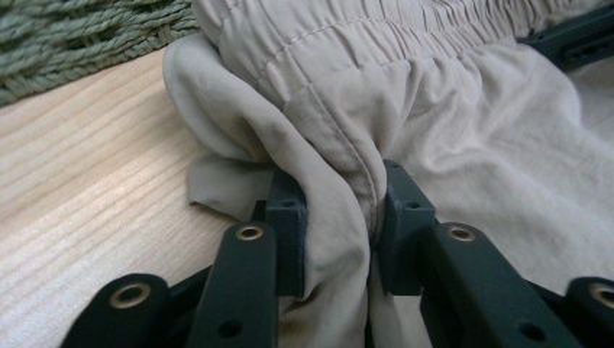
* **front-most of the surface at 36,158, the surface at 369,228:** The surface at 369,228.
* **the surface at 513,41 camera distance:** 6.3 inches.
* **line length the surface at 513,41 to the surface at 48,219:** 8.4 inches.
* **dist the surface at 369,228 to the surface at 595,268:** 3.2 inches.
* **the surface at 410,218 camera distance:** 2.9 inches.
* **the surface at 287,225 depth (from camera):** 2.9 inches.
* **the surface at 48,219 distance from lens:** 3.8 inches.
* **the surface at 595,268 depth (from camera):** 4.0 inches.
